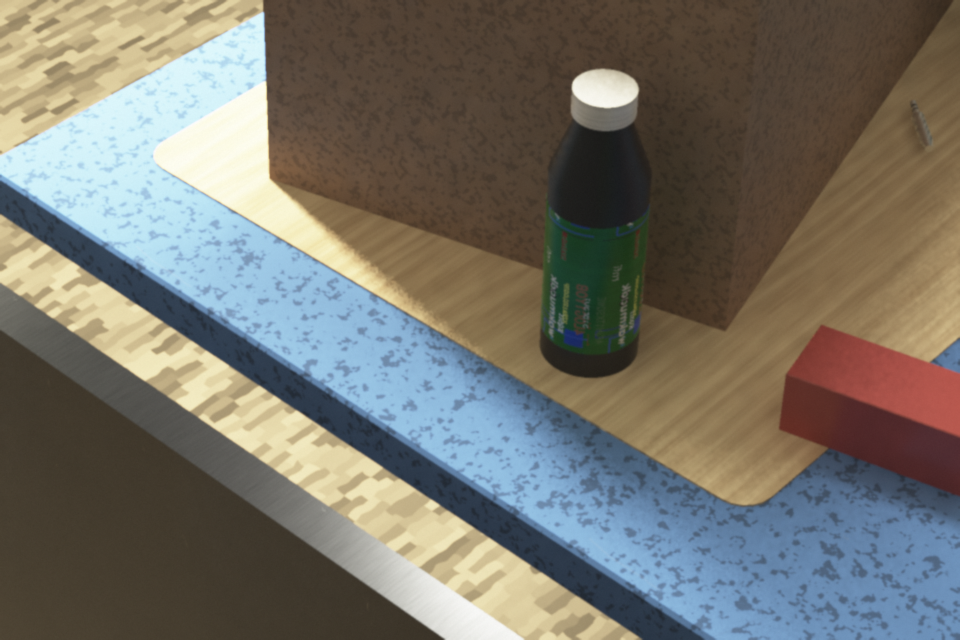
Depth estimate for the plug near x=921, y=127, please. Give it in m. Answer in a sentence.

The distance between the lens and the plug near x=921, y=127 is 1.45 m.

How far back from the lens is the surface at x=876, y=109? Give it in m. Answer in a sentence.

The surface at x=876, y=109 sits 1.47 m from the camera.

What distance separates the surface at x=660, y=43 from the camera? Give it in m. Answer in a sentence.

The z-distance from the camera to the surface at x=660, y=43 is 1.25 m.

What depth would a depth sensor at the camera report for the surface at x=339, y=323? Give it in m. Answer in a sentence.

Measured from the camera, the surface at x=339, y=323 is 1.33 m away.

